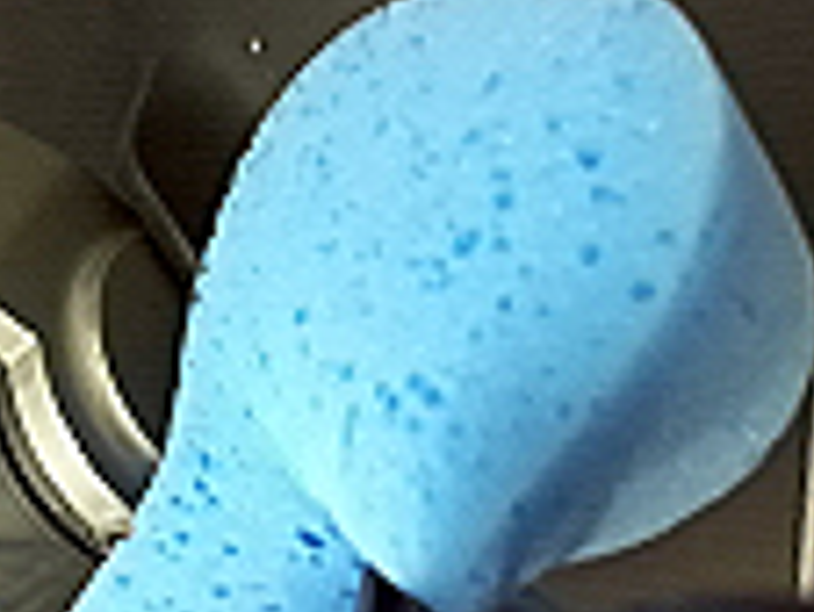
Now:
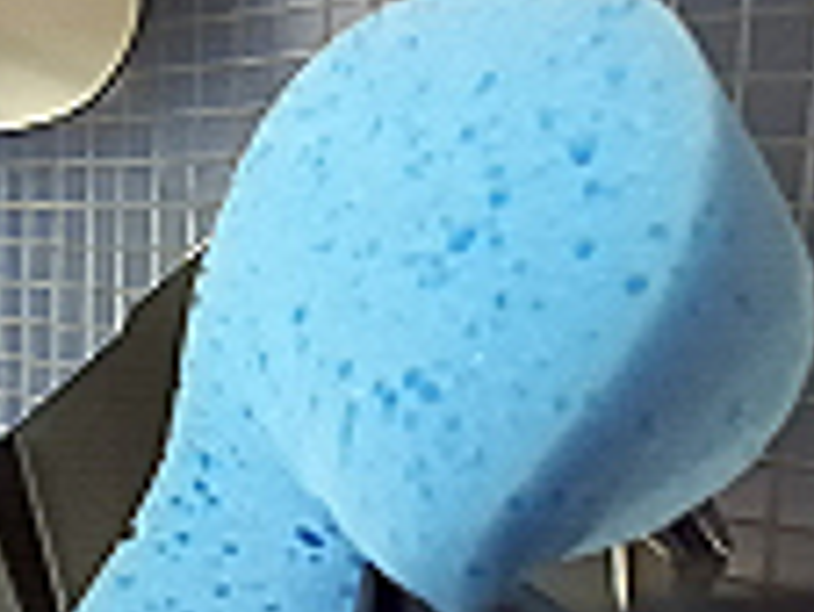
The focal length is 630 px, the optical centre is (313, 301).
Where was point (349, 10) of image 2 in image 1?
out of view
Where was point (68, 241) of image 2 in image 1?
out of view
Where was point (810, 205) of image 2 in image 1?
out of view
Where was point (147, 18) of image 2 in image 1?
out of view
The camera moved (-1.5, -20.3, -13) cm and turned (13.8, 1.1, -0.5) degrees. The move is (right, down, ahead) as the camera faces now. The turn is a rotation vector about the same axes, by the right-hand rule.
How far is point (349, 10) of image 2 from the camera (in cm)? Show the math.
Same point in image 1: out of view, so can't triangulate
Depth ≈ 63.0 cm
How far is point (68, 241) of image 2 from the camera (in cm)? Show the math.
Same point in image 1: out of view, so can't triangulate
Depth ≈ 79.5 cm
